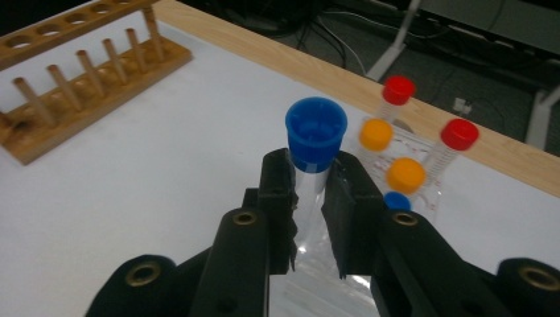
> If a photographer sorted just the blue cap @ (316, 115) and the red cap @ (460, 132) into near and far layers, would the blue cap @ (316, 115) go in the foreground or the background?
The foreground
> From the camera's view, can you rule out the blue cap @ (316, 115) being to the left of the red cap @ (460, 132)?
No
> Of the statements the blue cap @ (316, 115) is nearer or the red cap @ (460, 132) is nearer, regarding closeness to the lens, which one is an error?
The red cap is nearer
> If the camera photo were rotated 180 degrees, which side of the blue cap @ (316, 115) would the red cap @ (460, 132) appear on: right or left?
Left
